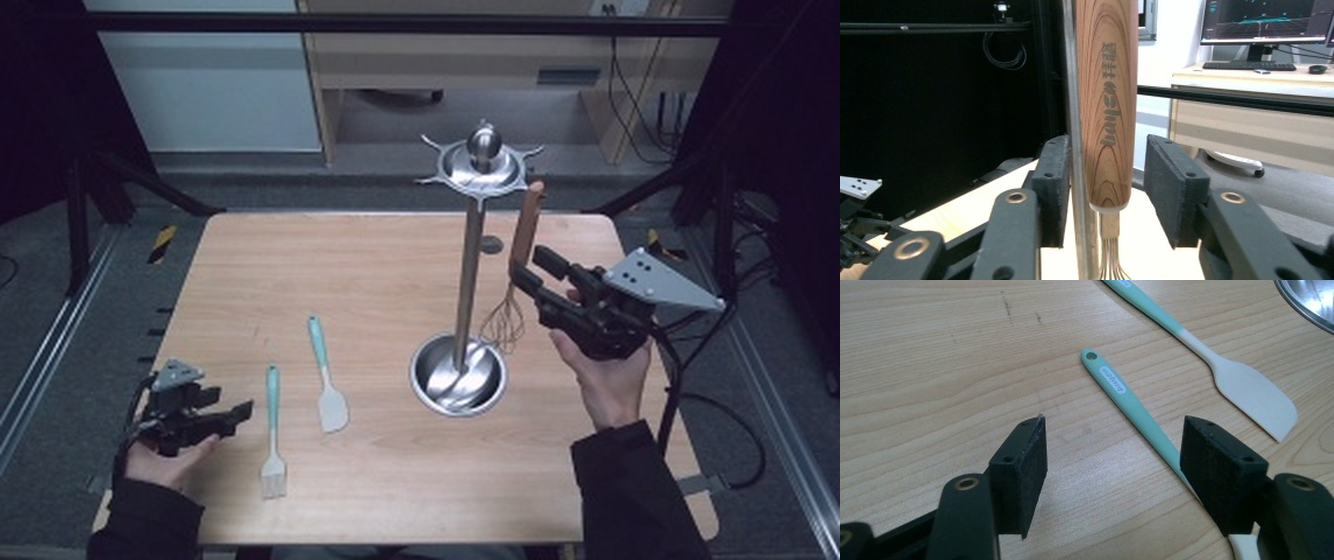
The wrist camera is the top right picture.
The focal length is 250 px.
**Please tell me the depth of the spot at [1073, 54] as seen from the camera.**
Around 0.143 meters.

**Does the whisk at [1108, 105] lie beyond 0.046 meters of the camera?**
Yes.

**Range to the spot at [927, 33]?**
Around 1.133 meters.

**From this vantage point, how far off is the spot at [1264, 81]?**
Around 1.103 meters.

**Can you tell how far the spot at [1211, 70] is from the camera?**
Around 1.393 meters.

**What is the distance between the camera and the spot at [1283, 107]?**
Around 0.876 meters.

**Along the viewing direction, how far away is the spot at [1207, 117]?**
Around 1.373 meters.

